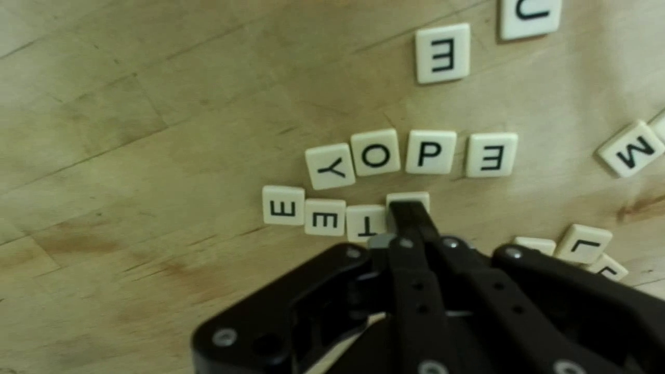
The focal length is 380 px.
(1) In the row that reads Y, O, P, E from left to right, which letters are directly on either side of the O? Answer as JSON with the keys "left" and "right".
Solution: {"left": "Y", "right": "P"}
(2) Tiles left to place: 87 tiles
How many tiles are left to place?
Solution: There are 87 tiles left to place.
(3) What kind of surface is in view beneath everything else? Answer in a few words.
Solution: A light wooden surface
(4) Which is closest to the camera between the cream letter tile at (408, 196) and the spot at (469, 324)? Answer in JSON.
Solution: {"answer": "spot at (469, 324)"}
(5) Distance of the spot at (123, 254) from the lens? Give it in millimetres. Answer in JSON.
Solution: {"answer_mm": 196}
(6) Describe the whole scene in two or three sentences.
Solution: Several cream tiles with black letters are scattered and lined up in short rows on a light wooden surface. A black mechanical gripper reaches in from the bottom of the view, covering part of one row. More loose tiles lie toward the right and top.
